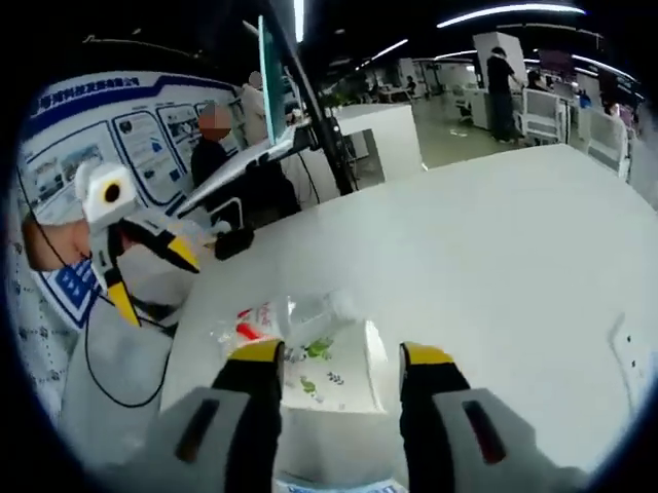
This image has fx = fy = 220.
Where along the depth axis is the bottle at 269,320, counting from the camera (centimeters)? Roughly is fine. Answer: About 18 centimeters.
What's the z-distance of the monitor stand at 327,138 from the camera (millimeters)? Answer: I'd estimate 448 millimeters.
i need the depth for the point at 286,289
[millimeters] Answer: The point at 286,289 sits about 283 millimeters away.
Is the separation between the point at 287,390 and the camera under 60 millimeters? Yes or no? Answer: no
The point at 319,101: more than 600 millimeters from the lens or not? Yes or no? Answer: no
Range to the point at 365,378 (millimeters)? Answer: Close to 113 millimeters.
